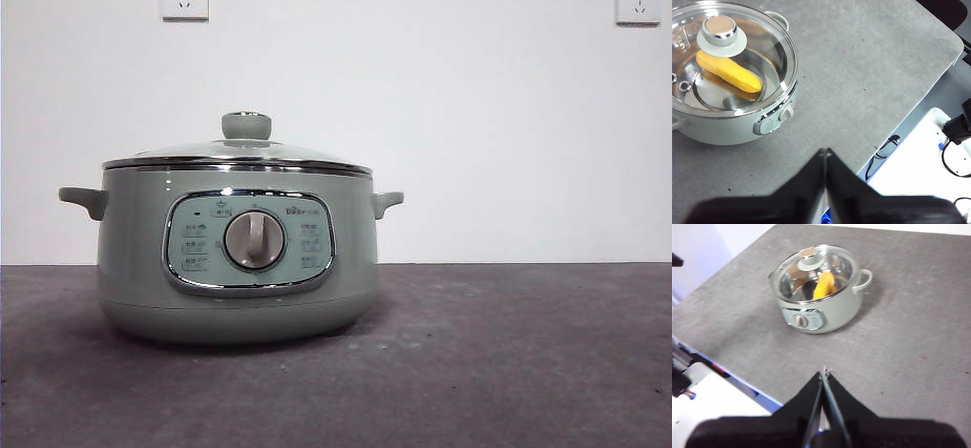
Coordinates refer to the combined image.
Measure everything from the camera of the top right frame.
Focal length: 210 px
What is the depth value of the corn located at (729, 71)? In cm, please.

39.5 cm

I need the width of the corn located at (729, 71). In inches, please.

1.6 in

